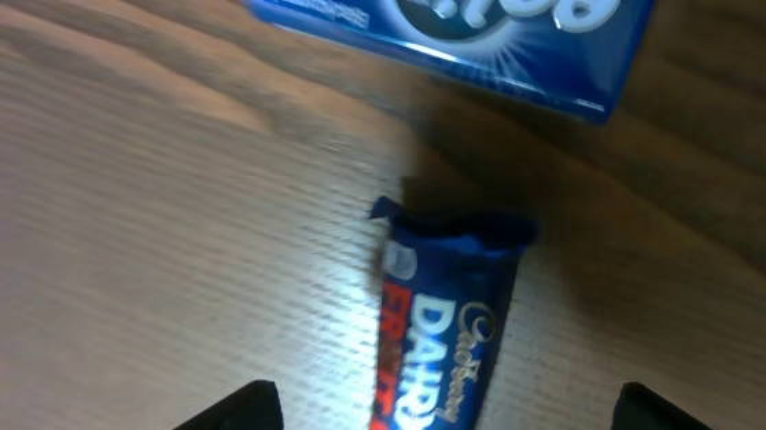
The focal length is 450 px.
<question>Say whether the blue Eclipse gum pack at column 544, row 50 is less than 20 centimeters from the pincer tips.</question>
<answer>Yes.</answer>
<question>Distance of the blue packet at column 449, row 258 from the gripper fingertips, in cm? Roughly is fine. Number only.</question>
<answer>3</answer>
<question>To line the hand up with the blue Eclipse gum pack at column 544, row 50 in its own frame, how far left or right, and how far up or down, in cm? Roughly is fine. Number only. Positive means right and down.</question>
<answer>[2, -7]</answer>
